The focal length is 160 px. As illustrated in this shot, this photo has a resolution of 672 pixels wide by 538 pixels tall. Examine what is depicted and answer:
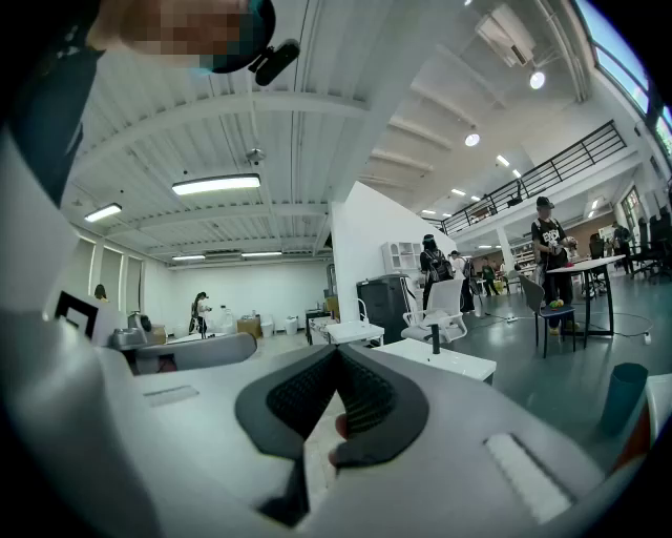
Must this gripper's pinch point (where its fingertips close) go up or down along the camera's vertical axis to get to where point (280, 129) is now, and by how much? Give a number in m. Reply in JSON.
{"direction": "up", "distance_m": 1.448}

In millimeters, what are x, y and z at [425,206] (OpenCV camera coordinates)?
(4087, -2792, 6652)

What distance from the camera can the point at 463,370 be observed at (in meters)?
0.525

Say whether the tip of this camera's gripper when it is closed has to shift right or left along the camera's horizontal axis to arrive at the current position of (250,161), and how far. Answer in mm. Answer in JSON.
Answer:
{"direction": "left", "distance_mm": 1069}

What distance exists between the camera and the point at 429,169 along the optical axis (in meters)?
5.717

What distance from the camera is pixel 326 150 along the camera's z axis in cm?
166.1

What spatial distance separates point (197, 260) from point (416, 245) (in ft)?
22.232

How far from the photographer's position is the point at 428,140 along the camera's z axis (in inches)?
171.75

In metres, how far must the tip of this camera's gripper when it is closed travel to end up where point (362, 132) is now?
1.721

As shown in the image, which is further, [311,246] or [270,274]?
[270,274]

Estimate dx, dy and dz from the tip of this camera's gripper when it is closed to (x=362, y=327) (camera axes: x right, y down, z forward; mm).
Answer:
(275, 629, 1579)

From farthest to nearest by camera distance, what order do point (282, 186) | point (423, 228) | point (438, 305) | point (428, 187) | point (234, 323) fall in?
point (428, 187) > point (234, 323) > point (423, 228) > point (282, 186) > point (438, 305)

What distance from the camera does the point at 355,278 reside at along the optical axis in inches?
90.38

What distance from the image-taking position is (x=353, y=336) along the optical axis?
1.402m

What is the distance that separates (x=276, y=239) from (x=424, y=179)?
6820mm

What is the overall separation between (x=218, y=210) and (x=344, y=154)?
2383 millimetres

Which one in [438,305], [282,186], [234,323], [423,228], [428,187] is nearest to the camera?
[438,305]

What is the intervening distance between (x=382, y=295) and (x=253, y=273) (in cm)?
469.8

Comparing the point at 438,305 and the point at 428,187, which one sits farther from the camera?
the point at 428,187

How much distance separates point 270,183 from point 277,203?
0.555 metres

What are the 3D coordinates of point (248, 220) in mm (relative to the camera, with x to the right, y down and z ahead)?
(-1919, -974, 3041)

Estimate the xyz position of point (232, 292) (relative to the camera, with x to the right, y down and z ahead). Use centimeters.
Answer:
(-359.3, 90.5, 475.9)

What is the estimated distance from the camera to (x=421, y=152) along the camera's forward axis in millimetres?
4983

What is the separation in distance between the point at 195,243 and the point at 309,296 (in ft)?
12.944

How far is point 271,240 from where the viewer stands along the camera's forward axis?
415.5 centimetres

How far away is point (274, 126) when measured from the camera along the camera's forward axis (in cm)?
122.1
